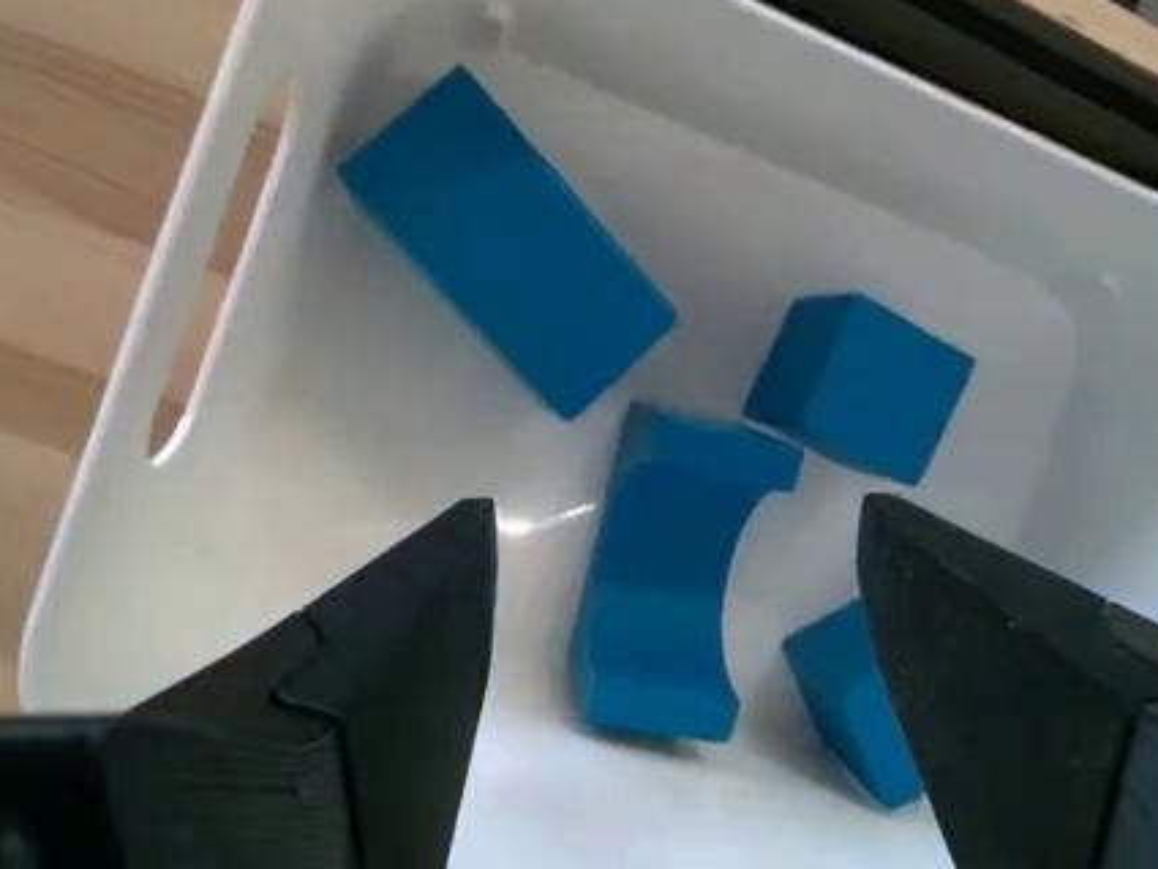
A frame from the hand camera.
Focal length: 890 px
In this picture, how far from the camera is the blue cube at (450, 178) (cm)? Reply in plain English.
The distance between the lens and the blue cube at (450, 178) is 15.5 cm.
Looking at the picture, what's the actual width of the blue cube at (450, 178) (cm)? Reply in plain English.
Edge to edge, the blue cube at (450, 178) spans 2.9 cm.
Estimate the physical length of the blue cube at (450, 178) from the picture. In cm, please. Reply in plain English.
In real life, the blue cube at (450, 178) is about 6.0 cm long.
